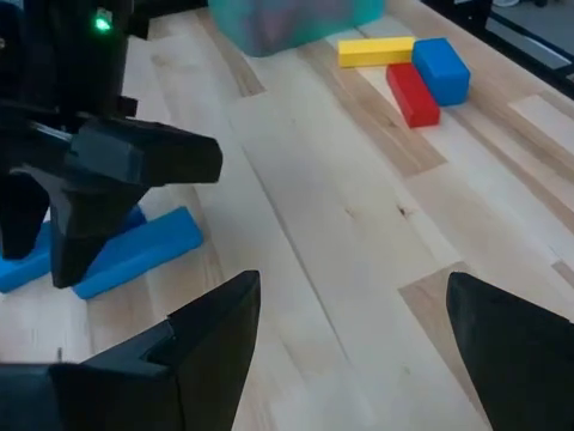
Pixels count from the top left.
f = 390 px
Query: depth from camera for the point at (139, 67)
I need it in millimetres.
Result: 403
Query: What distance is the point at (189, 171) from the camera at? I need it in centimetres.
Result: 16.7
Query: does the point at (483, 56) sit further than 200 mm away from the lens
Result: Yes
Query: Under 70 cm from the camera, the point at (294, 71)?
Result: Yes
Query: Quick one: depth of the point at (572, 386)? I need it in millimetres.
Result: 57
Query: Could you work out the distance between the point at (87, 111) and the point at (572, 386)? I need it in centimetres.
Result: 21.1
